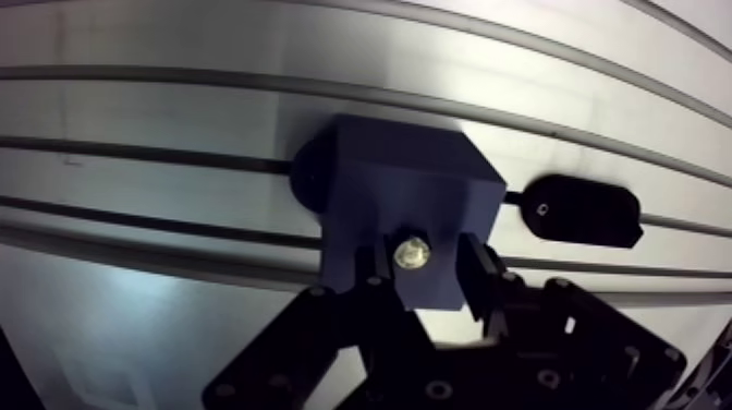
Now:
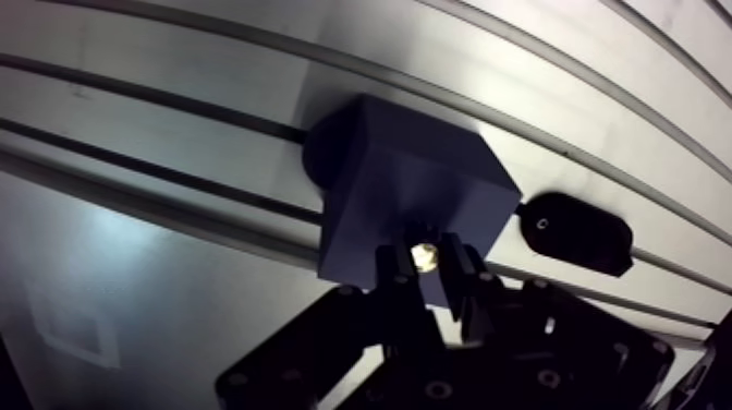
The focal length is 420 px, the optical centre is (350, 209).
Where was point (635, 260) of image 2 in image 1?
[644, 226]
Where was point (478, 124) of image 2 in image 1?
[460, 123]
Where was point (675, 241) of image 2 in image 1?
[684, 199]
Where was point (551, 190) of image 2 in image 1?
[546, 173]
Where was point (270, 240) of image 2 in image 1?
[277, 272]
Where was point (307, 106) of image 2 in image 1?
[287, 137]
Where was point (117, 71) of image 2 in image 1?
[100, 135]
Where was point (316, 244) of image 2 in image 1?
[317, 268]
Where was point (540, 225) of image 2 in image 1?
[541, 210]
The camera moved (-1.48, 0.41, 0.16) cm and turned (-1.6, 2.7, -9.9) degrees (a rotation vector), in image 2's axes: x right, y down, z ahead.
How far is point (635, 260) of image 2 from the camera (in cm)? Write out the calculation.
Match in image 1: (644, 226)
Lens distortion: too large to triangulate
Estimated depth ≈ 28.8 cm
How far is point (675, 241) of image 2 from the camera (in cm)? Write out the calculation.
Match in image 1: (684, 199)
Lens distortion: too large to triangulate
Estimated depth ≈ 28.0 cm
